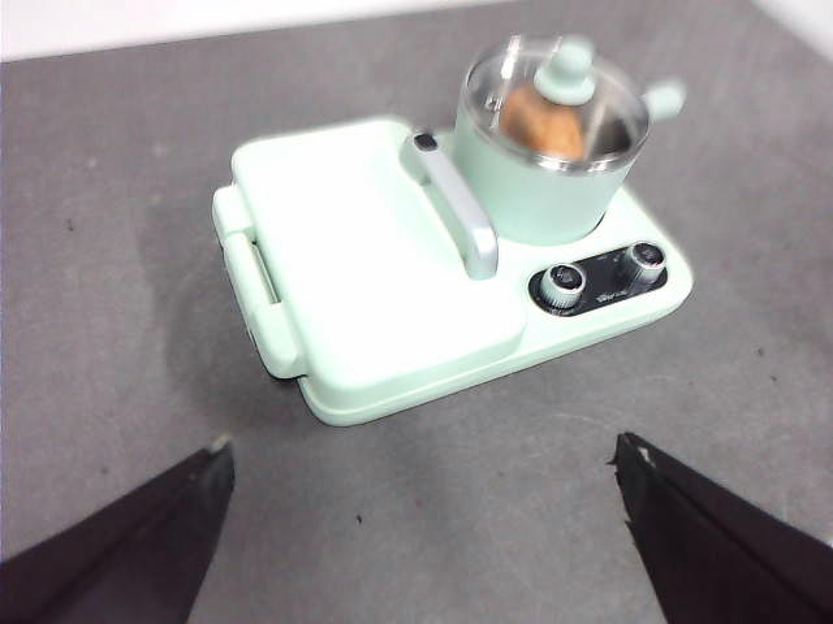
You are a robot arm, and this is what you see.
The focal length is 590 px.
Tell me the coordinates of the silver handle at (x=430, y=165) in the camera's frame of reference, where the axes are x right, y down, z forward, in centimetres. (0.3, -11.3, 45.3)
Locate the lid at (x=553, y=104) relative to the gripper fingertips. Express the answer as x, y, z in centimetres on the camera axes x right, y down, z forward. (9.9, -19.4, 34.4)
